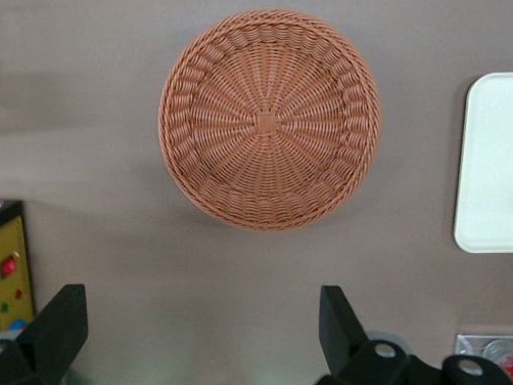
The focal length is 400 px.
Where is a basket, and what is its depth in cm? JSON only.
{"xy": [269, 119], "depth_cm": 55.9}
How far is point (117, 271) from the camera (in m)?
0.64
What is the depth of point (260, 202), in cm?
57.5
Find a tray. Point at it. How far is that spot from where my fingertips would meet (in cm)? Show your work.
Where the fingertips would meet: at (206, 291), depth ≈ 16.3 cm
Tray: at (508, 159), depth ≈ 56.6 cm
Forward = object depth − fingertip depth = 56.6 − 16.3 = 40.3 cm
Right of the fingertips ≈ 40.4 cm
Down from the fingertips ≈ -5.9 cm
Total distance = √(forward² + right² + down²) = √(40.3² + 40.4² + (-5.9)²) = 57.4 cm
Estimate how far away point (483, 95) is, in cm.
54.7
